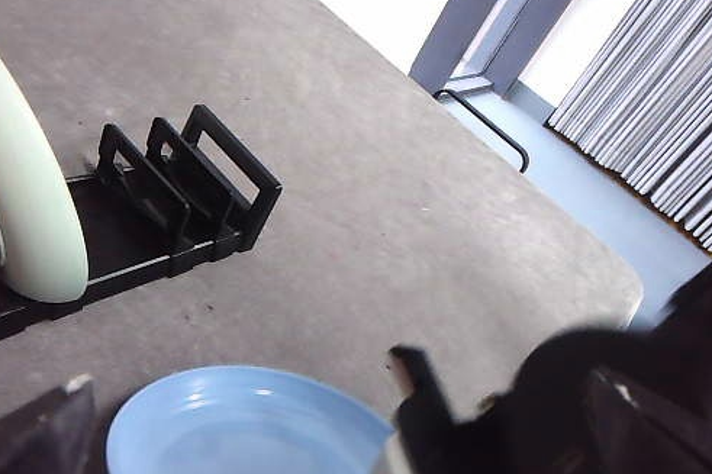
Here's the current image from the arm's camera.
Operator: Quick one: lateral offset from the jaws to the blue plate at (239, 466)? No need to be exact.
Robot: Left: 7 centimetres.
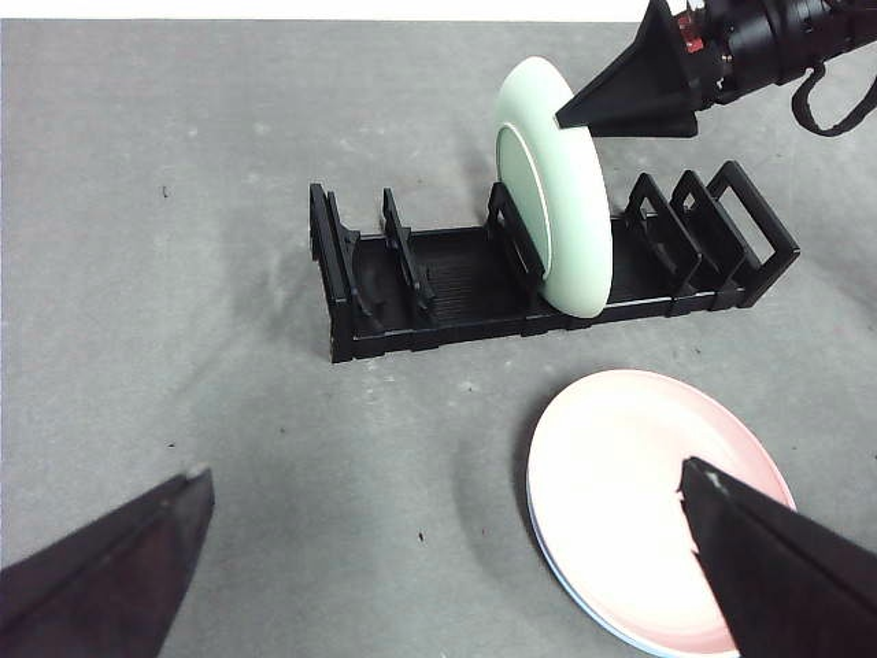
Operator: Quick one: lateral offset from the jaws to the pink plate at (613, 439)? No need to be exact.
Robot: Right: 12 centimetres.
